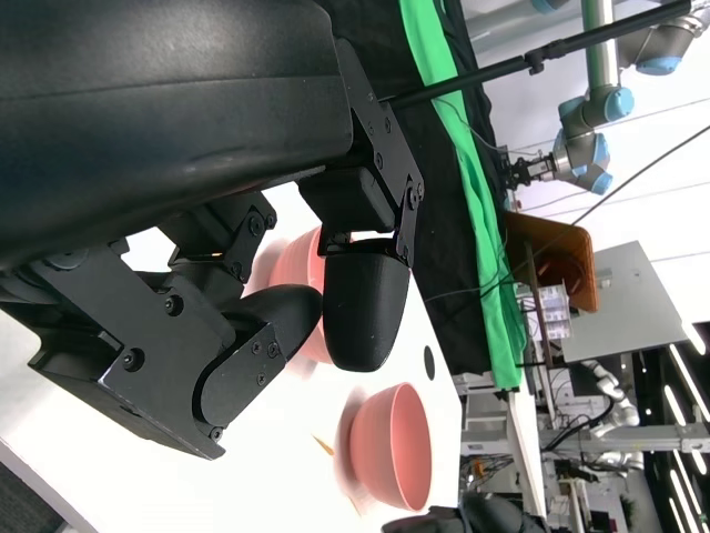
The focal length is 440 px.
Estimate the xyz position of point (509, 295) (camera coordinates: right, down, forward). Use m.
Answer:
(0.402, 0.080, 1.190)

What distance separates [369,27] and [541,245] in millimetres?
737

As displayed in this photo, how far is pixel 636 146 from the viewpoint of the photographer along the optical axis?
6.635 ft

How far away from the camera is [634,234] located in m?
2.221

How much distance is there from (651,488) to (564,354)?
2.764 metres

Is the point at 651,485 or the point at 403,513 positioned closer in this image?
the point at 403,513

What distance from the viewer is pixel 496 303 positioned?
1047 mm

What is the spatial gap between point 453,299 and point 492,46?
1.139 metres

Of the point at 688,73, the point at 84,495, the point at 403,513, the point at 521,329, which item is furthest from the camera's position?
the point at 688,73

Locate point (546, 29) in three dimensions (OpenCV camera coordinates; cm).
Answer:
(69.0, -88.3, 162.3)

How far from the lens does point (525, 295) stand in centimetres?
128.1

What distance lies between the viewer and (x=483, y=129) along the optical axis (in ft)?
3.942

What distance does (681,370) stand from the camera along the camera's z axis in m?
2.863

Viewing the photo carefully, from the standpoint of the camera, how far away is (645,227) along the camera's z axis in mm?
2188

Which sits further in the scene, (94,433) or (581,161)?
(581,161)

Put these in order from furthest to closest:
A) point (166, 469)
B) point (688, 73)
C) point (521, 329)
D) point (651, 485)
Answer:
point (651, 485) > point (688, 73) > point (521, 329) > point (166, 469)

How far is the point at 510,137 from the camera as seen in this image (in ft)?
6.609

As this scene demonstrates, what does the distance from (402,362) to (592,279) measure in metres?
0.717

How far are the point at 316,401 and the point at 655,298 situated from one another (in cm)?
149.8

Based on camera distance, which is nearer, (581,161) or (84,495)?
(84,495)

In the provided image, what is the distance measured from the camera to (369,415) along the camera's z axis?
1.360 feet

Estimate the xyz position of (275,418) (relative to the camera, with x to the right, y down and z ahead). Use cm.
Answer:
(-6.4, 11.4, 33.1)

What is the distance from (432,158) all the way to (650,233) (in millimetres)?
1851
